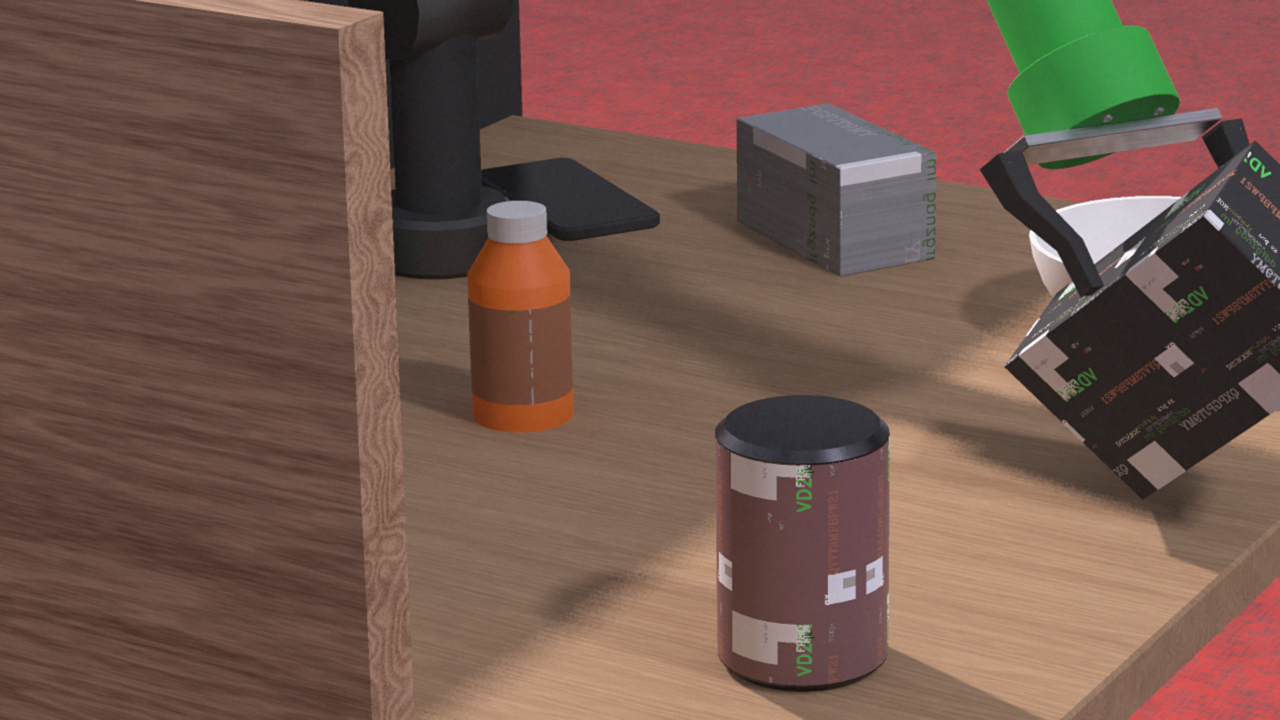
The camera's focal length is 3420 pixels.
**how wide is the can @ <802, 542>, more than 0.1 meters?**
No

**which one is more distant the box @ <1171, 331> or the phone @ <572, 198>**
The phone

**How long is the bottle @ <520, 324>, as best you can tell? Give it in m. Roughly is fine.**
About 0.1 meters

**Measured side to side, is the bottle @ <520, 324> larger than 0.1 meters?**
No

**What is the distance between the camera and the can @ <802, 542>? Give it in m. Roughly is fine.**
About 1.4 meters

